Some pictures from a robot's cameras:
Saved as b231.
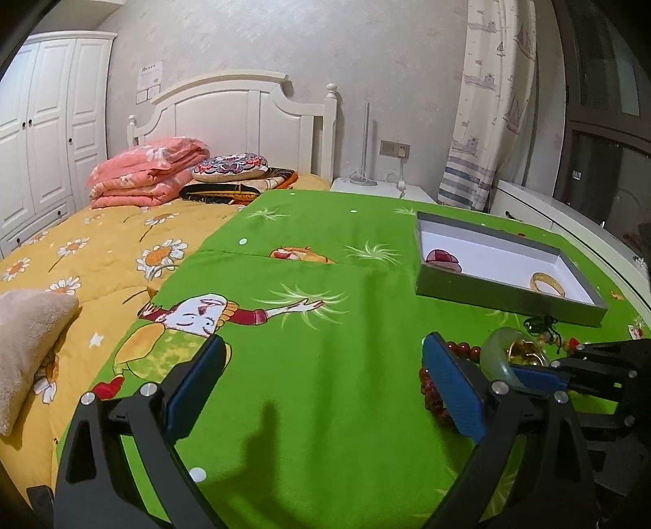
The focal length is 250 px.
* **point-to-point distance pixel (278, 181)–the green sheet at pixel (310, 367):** 112.3 centimeters.
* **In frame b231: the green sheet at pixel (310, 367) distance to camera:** 16.3 centimeters.
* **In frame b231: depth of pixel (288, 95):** 119.5 centimeters.
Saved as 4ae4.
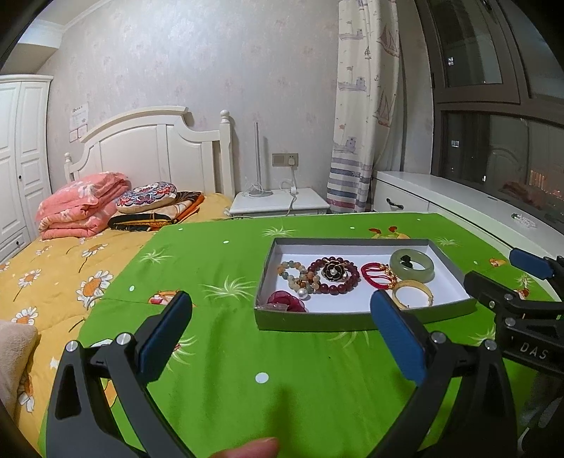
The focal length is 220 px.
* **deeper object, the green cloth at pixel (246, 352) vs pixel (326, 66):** Pixel (326, 66).
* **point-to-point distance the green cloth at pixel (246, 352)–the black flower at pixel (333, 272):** 15.8 centimeters.
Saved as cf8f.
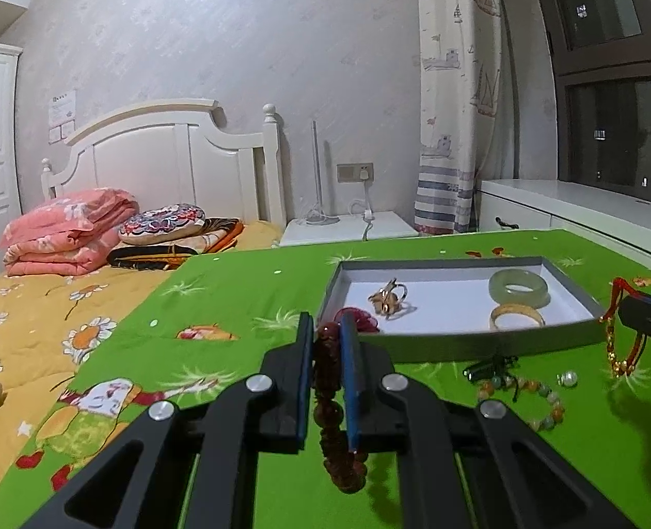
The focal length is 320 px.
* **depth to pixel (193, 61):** 125.8 centimeters.
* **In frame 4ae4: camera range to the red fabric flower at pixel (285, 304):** 22.2 centimeters.
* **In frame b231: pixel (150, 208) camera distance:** 98.7 centimeters.
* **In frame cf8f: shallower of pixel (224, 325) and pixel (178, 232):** Pixel (224, 325).
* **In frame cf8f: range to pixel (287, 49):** 125.8 centimeters.
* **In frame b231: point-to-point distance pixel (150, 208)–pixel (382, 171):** 128.6 centimeters.
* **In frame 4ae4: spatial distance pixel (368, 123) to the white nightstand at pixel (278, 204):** 62.7 centimeters.
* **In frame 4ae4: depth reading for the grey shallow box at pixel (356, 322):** 20.7 centimeters.
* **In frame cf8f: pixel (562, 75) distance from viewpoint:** 80.3 centimeters.
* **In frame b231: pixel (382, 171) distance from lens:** 138.7 centimeters.
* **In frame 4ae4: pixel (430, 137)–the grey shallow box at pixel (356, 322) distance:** 120.9 centimeters.
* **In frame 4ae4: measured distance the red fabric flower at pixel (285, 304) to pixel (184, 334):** 12.2 centimeters.
